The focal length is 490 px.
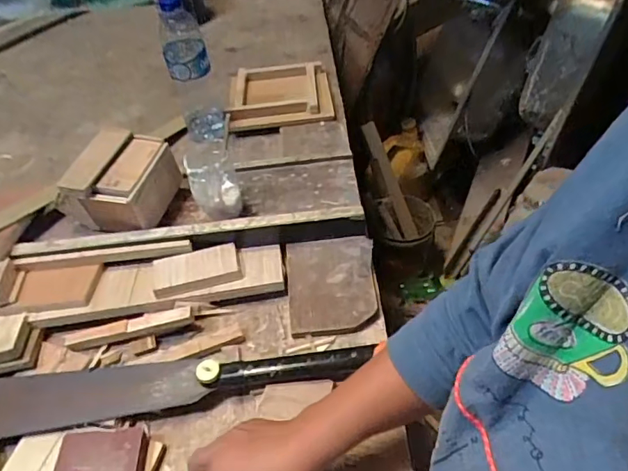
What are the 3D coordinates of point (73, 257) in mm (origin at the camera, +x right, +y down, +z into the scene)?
(-321, 30, 650)

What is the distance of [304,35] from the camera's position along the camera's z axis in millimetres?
1116

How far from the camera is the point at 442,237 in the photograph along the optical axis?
1.551 metres

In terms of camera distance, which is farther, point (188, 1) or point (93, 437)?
point (188, 1)

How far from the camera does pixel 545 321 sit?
224mm

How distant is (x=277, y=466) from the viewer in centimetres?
41.0

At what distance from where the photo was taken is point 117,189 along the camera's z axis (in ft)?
2.073

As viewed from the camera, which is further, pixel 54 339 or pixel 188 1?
pixel 188 1

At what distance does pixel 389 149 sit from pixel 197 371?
1.023 m

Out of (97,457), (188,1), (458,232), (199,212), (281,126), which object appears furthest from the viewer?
(458,232)

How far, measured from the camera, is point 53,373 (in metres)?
0.566

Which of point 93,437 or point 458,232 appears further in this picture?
point 458,232

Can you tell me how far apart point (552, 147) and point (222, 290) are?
35.84 inches

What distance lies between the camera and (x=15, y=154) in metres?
0.889

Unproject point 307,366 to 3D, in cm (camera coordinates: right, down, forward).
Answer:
(-0.8, 14.5, 53.8)

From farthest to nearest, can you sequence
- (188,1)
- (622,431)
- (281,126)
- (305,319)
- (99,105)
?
1. (188,1)
2. (99,105)
3. (281,126)
4. (305,319)
5. (622,431)

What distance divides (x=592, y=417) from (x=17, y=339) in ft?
1.975

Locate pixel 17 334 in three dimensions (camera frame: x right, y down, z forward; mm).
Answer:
(-352, 118, 577)

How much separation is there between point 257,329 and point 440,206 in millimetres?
1017

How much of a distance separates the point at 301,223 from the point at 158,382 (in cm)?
25.9

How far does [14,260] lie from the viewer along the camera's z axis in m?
0.657

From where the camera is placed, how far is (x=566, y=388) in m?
0.230

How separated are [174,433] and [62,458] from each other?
109 mm
